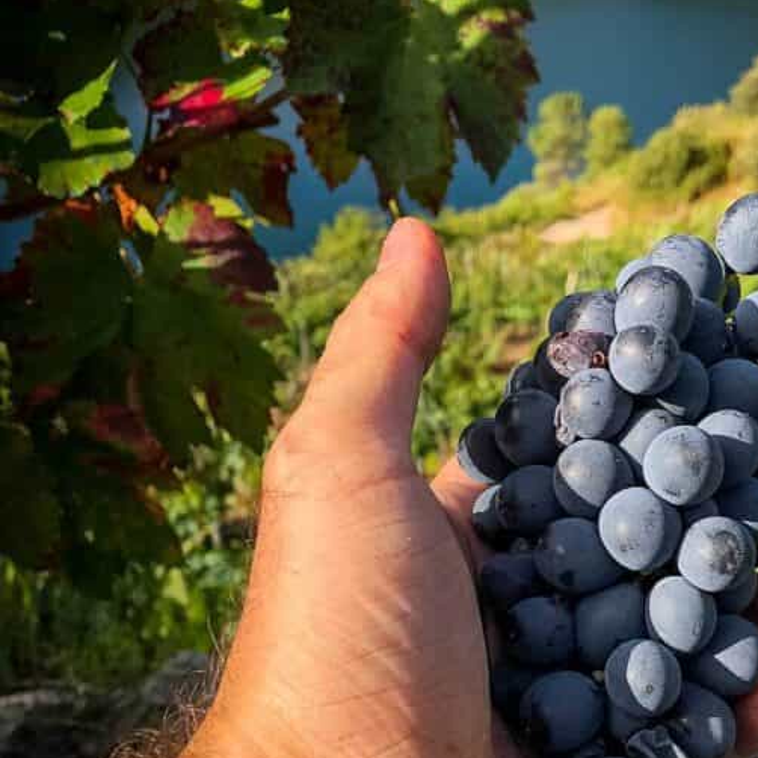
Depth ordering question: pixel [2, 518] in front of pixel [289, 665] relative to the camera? no
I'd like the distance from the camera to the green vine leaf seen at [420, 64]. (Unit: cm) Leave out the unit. 53.7
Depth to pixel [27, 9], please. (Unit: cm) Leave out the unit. 50.8
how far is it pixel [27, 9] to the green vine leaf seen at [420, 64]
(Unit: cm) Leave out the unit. 11.9
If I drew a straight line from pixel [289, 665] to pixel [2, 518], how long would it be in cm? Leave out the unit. 18.0
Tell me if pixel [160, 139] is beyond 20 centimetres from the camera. yes
